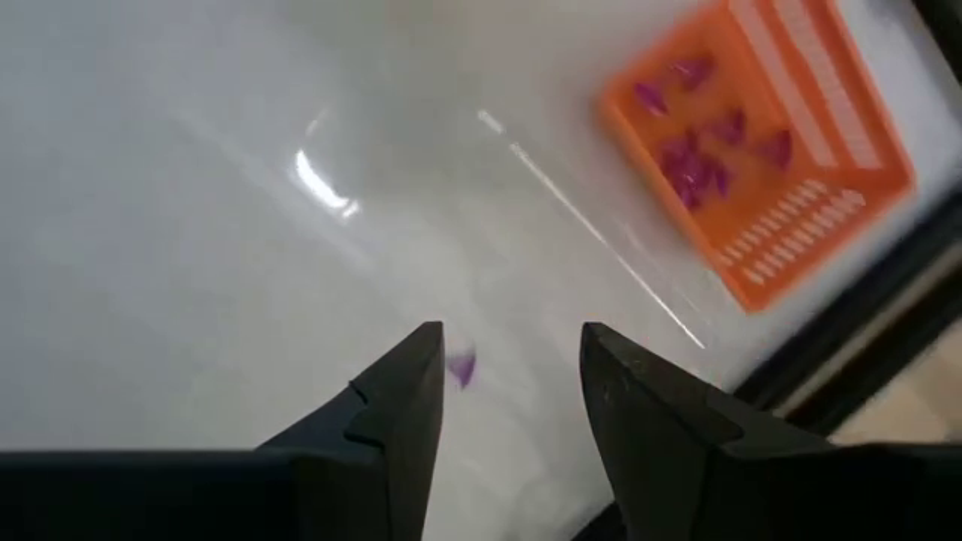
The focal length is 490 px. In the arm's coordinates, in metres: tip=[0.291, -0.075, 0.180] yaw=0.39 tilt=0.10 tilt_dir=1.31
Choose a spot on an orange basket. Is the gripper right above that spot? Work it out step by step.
Orange basket: at (746, 117)
Where the gripper would land: (477, 213)
Error right in the picture ~ 0.161 m
Error up in the picture ~ 0.055 m
Picture right, in the arm's axes = (cos(yaw), sin(yaw)) = (cos(0.39), sin(0.39)) = (0.925, 0.380)
Picture up, in the arm's axes = (-sin(yaw), cos(yaw)) = (-0.380, 0.925)
Move = error right * picture right + error up * picture up = 0.161 * (0.925, 0.380) + 0.055 * (-0.380, 0.925) = (0.128, 0.112) m
Target = tip + move = (0.291, -0.075) + (0.128, 0.112) = (0.419, 0.037) m
Length of the move = sqrt(0.128**2 + 0.112**2) = 0.170 m
Lined up (within 0.02 m)? 0.170 >= 0.02, so no
